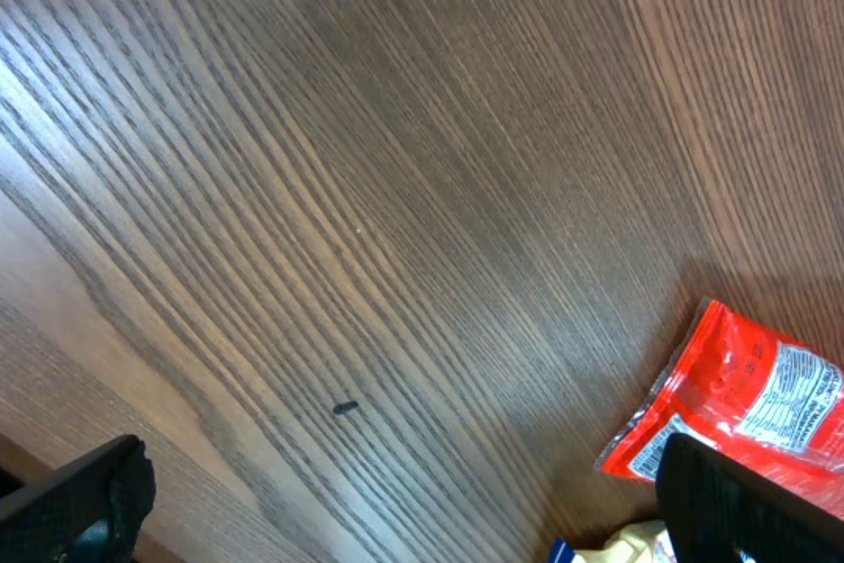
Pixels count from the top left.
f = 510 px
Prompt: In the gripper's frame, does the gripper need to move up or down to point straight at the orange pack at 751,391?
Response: down

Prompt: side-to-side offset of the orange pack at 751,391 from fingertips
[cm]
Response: 16.4 centimeters to the right

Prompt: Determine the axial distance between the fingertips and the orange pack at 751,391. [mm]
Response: 121 millimeters

